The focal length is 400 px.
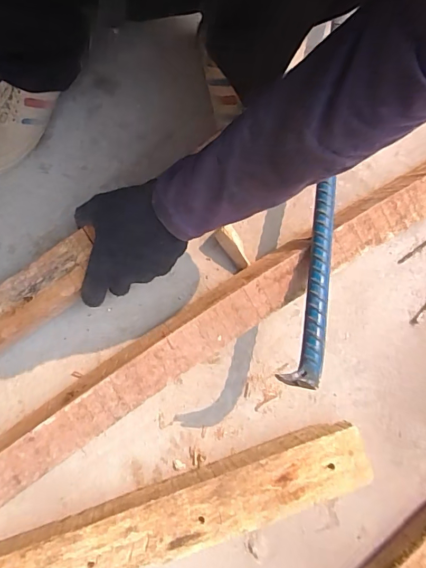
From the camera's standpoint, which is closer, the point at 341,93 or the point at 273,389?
the point at 341,93

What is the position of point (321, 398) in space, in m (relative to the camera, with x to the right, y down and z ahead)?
(0.113, 0.121, 0.487)

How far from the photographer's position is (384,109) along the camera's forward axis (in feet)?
0.761

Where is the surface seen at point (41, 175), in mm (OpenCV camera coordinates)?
(-221, -141, 478)

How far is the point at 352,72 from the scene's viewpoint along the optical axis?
0.738 ft

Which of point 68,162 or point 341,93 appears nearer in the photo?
point 341,93

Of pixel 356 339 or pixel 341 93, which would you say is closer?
pixel 341 93

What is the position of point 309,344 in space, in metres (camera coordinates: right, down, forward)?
(0.083, 0.051, 0.395)

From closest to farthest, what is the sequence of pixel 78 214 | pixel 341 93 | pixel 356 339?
pixel 341 93, pixel 78 214, pixel 356 339

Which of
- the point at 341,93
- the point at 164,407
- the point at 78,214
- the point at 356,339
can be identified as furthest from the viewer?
the point at 356,339

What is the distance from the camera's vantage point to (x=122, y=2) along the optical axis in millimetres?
309

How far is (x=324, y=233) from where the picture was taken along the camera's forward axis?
1.408ft

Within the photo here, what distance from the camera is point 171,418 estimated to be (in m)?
0.460

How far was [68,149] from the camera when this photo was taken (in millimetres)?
489

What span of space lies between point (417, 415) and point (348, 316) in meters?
0.124

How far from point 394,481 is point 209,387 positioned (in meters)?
0.209

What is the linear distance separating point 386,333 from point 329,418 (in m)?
0.120

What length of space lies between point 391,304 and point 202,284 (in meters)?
0.224

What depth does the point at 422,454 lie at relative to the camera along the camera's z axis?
19.66 inches

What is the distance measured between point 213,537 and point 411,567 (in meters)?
0.185

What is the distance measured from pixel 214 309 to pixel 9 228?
27.1 cm

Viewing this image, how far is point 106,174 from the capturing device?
1.620 ft

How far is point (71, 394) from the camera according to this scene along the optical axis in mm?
404
